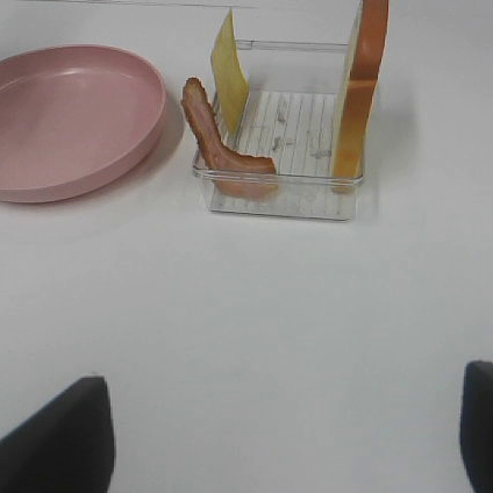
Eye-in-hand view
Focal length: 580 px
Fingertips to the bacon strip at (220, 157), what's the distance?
0.360m
